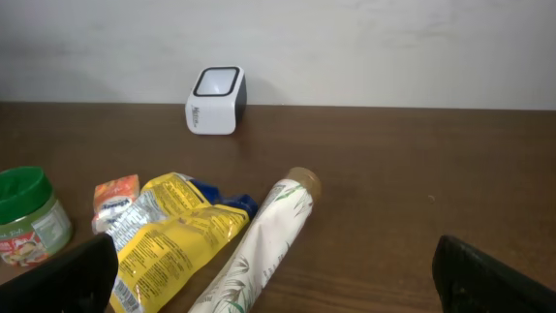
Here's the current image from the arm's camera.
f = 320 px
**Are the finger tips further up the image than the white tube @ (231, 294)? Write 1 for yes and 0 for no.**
1.

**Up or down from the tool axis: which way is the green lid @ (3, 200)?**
Down.

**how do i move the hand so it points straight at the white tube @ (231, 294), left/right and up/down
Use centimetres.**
3 cm to the left and 12 cm down.

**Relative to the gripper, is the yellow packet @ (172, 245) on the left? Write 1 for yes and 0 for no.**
1

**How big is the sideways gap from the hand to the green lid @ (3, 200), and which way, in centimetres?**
25 cm to the left.

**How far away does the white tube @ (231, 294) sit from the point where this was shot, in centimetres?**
About 22 cm.

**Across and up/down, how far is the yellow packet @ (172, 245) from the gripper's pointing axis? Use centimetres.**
9 cm to the left and 14 cm down.

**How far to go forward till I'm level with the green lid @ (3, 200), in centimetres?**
About 16 cm.

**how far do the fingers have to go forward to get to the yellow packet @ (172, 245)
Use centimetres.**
About 15 cm.

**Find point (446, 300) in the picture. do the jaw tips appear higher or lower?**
Higher.

